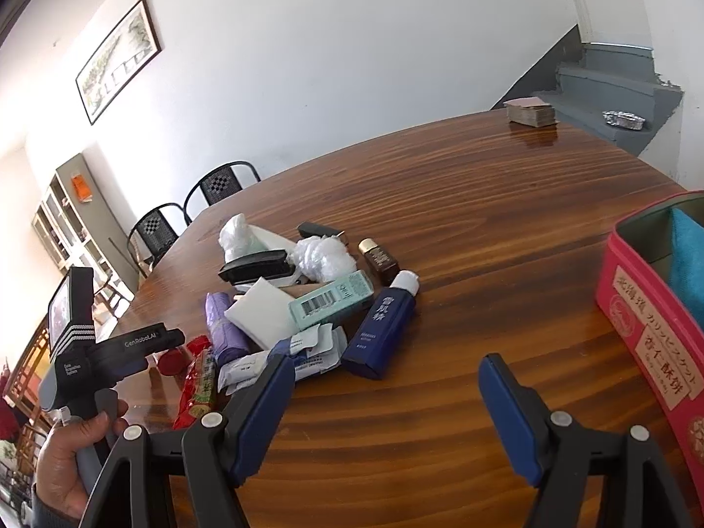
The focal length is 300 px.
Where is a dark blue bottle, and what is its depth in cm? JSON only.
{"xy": [382, 330], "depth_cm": 20.0}
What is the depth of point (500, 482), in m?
0.121
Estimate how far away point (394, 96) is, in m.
1.594
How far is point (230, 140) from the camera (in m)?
1.751
